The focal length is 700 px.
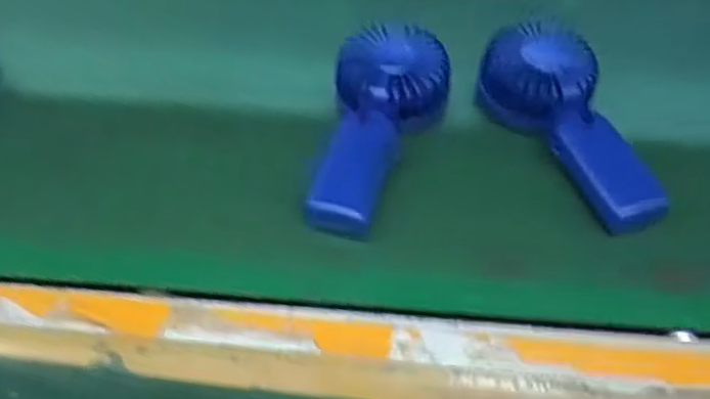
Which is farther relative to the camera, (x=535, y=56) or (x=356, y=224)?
(x=535, y=56)

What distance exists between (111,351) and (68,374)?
1.02 inches

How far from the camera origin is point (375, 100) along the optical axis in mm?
495

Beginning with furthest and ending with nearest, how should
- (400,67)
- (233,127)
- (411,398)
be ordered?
(233,127), (400,67), (411,398)

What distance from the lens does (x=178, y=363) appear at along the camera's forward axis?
1.311ft

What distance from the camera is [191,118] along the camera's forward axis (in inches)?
25.08

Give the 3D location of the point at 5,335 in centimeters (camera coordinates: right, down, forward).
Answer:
(-20.6, 8.0, 41.3)

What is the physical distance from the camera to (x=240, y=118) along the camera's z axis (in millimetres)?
648

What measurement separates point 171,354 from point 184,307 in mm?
29

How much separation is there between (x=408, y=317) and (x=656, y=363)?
0.144m

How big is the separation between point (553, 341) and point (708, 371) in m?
0.088

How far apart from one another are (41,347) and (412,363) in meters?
0.217

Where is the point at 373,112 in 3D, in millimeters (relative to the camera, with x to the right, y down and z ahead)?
(13, -62, 493)

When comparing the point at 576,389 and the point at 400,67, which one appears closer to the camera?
the point at 576,389

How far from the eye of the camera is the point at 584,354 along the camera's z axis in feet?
1.327

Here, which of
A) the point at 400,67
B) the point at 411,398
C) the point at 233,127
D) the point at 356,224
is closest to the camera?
the point at 411,398

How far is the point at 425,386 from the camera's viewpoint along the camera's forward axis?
1.271 feet

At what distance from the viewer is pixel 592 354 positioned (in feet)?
1.327

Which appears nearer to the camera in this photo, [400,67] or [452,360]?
[452,360]

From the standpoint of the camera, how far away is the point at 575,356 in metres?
0.404

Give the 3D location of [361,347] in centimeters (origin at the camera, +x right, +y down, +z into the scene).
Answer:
(0.4, 8.4, 39.9)

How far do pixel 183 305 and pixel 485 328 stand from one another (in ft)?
0.593

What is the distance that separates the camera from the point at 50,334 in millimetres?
412
